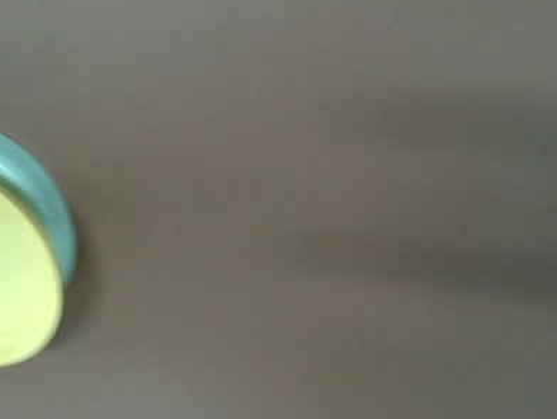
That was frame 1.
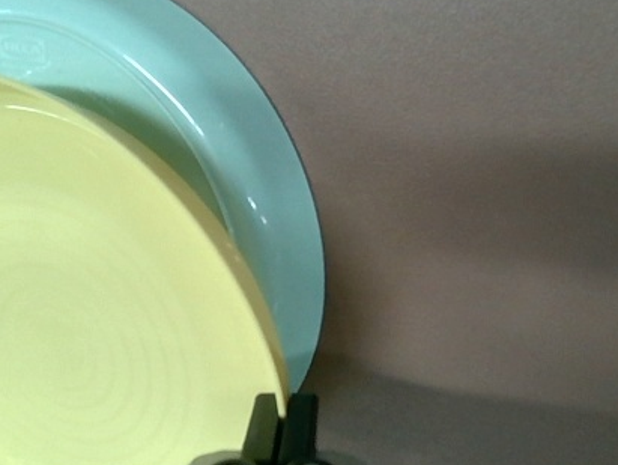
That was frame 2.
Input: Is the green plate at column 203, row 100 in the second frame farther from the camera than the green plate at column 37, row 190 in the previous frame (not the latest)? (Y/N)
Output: N.
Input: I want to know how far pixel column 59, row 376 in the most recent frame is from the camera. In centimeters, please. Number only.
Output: 20.0
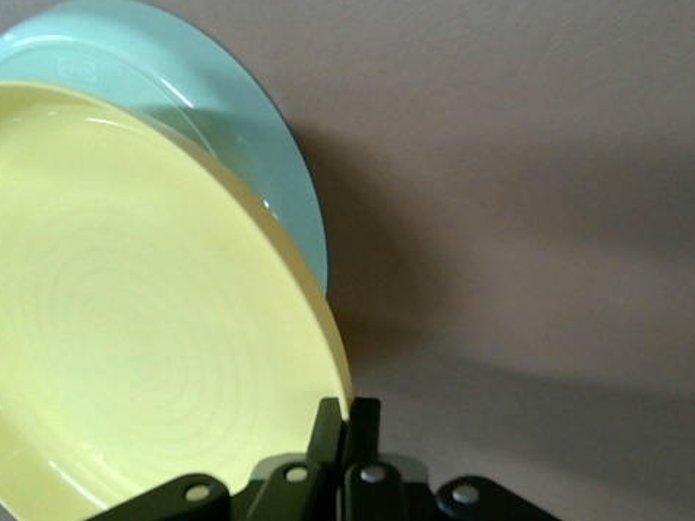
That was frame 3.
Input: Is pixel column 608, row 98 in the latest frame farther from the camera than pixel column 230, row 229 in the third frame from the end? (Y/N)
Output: N.
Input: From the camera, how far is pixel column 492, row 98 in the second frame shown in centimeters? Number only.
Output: 14.7
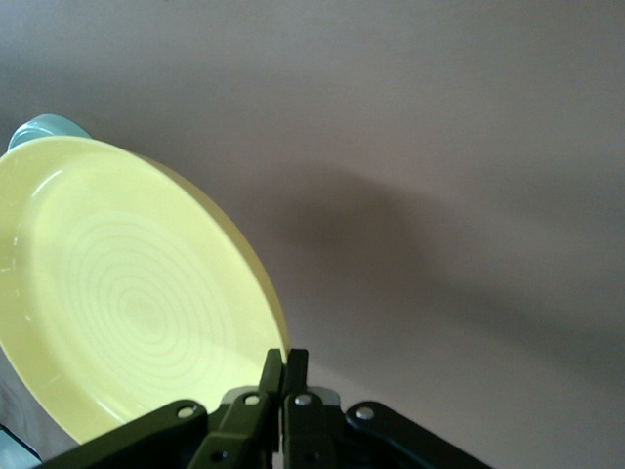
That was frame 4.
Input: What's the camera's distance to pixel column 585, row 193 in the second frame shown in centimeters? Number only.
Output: 14.5
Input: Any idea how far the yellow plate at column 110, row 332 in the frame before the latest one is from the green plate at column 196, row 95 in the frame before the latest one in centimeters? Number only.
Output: 8.8
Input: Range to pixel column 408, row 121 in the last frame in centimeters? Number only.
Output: 26.1
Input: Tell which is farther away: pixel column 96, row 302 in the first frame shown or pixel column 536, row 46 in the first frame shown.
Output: pixel column 96, row 302 in the first frame shown
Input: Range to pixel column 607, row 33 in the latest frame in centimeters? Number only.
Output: 20.3
